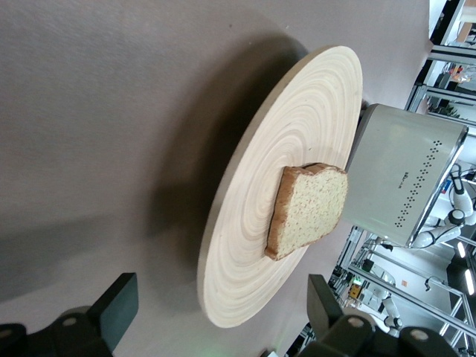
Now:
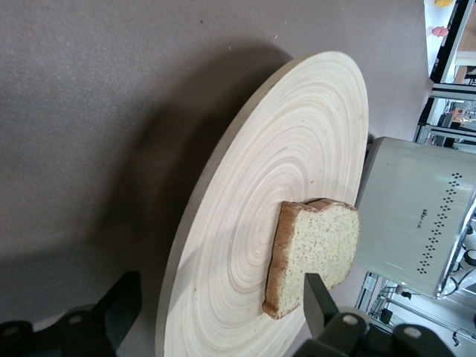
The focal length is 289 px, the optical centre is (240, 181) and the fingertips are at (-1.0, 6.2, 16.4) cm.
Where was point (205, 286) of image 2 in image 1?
[225, 234]
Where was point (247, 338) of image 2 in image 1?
[252, 274]
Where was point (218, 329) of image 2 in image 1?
[232, 266]
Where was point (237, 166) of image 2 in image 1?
[254, 143]
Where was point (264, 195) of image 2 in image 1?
[271, 162]
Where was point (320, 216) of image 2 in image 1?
[315, 178]
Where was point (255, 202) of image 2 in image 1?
[264, 168]
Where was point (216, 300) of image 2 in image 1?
[232, 245]
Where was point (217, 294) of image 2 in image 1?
[233, 240]
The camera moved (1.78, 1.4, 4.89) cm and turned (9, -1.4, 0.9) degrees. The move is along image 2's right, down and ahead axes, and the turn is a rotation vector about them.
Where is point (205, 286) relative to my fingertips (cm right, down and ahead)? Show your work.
Match in image 1: (225, 234)
Lens distortion: small
Corrected for the turn = (225, 234) rotated by (-9, 1.4, -0.9) degrees = (233, 283)
Parallax in x = 233 - 205 = 28 px
Pixels from centre = 233 - 240 = -7 px
Depth = (focal length * move right - pixels from centre * move ahead) / parallax = (289 * 1.78 - (-7) * 4.89) / 28 = (514.42 - (-34.23)) / 28 = 548.65 / 28 = 19.6 cm
Right of the camera = (x - centre x) * depth / focal length = (205 - 240) * 19.6 / 289 = -2.4 cm
Down from the camera = (y - centre y) * depth / focal length = (286 - 181) * 19.6 / 289 = 7.1 cm
From the fingertips = (right, down, depth) - fingertips = (-2.4, 7.1, 19.6) - (-1.0, 6.2, 16.4) = (-1.4, 0.9, 3.2) cm
Between the fingers? no
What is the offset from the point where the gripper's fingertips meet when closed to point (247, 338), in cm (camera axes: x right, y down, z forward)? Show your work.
Match in image 1: (252, 274)
Lens distortion: small
Corrected for the turn = (252, 274) rotated by (-9, 1.4, -0.9) degrees = (262, 327)
Parallax in x = 262 - 247 = 15 px
Pixels from centre = 262 - 240 = 22 px
Depth = (focal length * move right - pixels from centre * move ahead) / parallax = (289 * 1.78 - 22 * 4.89) / 15 = (514.42 - 107.58) / 15 = 406.84 / 15 = 27.1 cm
Right of the camera = (x - centre x) * depth / focal length = (247 - 240) * 27.1 / 289 = 0.7 cm
Down from the camera = (y - centre y) * depth / focal length = (338 - 181) * 27.1 / 289 = 14.7 cm
From the fingertips = (right, down, depth) - fingertips = (0.7, 14.7, 27.1) - (-1.0, 6.2, 16.4) = (1.7, 8.5, 10.7) cm
Between the fingers? no
